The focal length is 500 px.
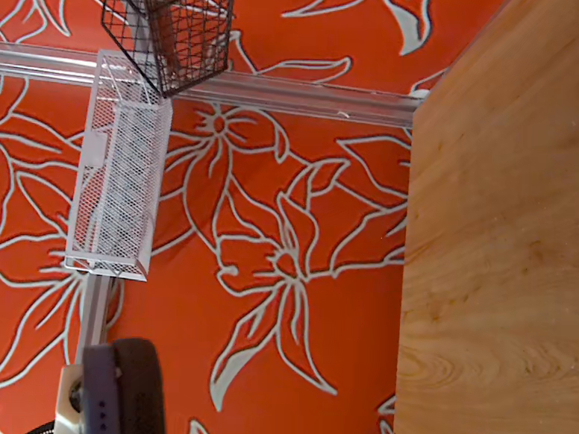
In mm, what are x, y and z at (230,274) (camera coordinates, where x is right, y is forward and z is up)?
(-91, 732, -81)

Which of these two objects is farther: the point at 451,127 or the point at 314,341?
the point at 314,341

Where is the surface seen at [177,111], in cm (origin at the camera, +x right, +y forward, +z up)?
(-17.9, 77.7, 15.3)

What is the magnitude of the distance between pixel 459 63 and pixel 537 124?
8.06 inches

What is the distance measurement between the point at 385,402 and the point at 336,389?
7.1 centimetres

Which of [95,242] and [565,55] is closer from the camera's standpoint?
[565,55]

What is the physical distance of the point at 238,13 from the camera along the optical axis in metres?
0.645

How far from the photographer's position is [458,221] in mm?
579

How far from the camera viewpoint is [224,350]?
0.705 m

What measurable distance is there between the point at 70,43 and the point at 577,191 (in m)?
0.658

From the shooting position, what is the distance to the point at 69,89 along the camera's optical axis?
75.6 cm

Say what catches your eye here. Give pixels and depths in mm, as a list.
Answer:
- black phone case (144, 408): 107 mm

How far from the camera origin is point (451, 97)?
649mm

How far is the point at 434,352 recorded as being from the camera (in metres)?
0.585

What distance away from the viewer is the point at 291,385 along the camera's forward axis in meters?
0.708

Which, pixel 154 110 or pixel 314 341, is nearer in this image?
pixel 154 110

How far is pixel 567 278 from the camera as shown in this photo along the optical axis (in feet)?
1.282

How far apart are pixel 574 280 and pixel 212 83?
1.806ft
